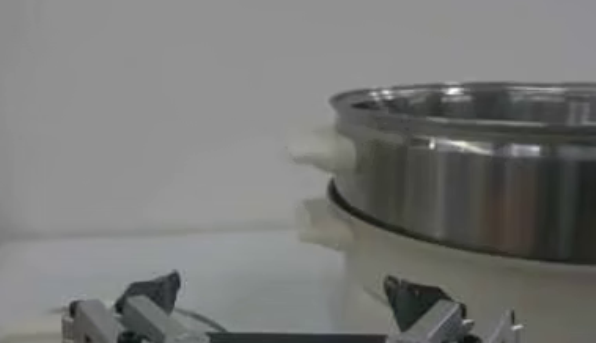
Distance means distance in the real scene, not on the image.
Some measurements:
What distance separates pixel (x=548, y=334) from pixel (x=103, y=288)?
roughly 0.464 meters

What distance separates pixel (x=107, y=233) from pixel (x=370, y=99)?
roughly 0.447 meters

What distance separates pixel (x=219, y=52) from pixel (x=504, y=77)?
roughly 0.397 meters

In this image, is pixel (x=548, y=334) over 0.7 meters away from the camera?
no

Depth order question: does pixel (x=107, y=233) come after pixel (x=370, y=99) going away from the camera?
yes

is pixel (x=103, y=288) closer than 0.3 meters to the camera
no

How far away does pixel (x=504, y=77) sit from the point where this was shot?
Close to 0.737 meters.

